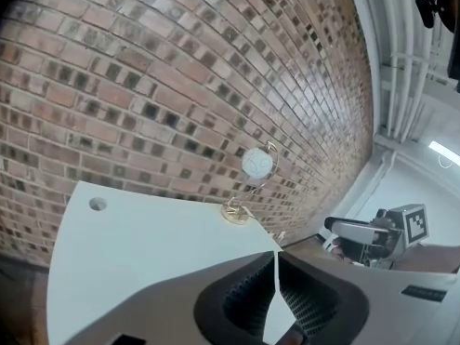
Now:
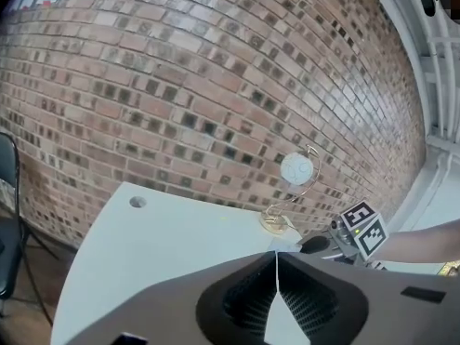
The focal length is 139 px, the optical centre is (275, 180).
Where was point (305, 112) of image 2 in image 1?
[267, 109]
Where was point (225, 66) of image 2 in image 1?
[194, 56]
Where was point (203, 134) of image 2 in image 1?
[164, 126]
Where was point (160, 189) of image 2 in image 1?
[117, 186]
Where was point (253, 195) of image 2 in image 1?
[213, 188]
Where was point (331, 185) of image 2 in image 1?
[286, 176]
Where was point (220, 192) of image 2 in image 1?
[180, 186]
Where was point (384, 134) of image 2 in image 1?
[336, 132]
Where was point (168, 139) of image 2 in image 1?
[127, 131]
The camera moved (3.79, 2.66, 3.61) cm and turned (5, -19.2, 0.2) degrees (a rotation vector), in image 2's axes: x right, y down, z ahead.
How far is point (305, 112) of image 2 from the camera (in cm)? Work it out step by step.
In image 1: (267, 109)
Lens distortion: too large to triangulate
Estimated depth ≈ 59.6 cm
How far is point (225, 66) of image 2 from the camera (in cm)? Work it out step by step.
In image 1: (194, 56)
Lens distortion: too large to triangulate
Estimated depth ≈ 39.2 cm
